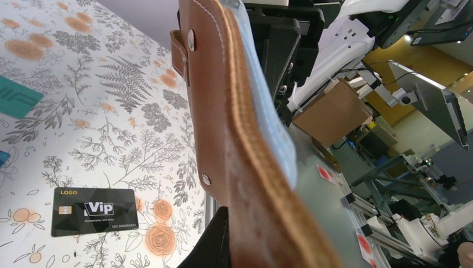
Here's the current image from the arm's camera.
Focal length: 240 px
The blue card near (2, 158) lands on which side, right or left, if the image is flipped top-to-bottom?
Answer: left
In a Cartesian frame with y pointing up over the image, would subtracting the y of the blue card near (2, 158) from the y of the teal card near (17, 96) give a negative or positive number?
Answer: positive
